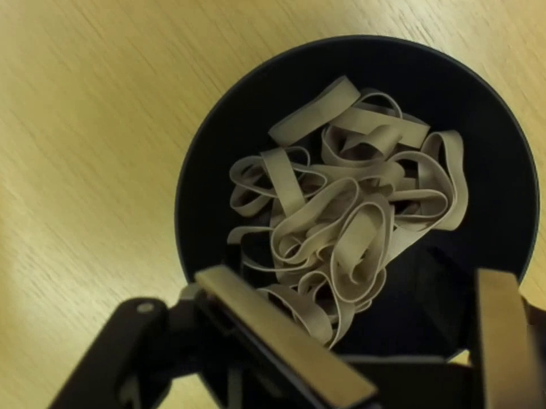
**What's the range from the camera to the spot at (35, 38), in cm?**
23.7 centimeters

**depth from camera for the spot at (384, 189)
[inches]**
8.4 inches

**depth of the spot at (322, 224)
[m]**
0.221 meters

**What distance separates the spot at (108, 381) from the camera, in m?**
0.081 meters

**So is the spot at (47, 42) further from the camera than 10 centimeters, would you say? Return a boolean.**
true

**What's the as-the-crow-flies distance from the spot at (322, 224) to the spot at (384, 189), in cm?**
3.6 centimeters

